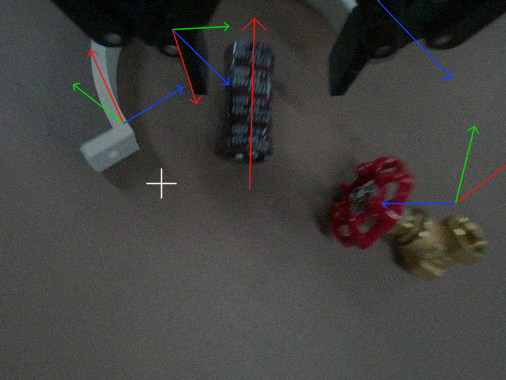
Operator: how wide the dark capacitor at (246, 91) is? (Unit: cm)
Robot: 2.4 cm
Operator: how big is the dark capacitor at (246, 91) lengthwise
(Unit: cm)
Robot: 6.6 cm
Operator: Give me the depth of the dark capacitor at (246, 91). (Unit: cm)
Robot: 15.8 cm
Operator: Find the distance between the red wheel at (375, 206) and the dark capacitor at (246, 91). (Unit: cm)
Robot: 8.5 cm
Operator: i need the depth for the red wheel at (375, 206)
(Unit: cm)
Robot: 14.1 cm
